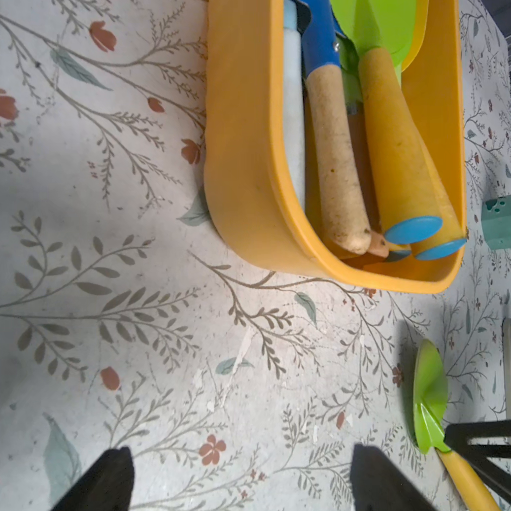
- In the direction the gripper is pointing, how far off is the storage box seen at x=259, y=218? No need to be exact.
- The approach depth from the fingertips to the storage box seen at x=259, y=218 is about 6 cm.
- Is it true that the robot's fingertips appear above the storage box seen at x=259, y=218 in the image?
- No.
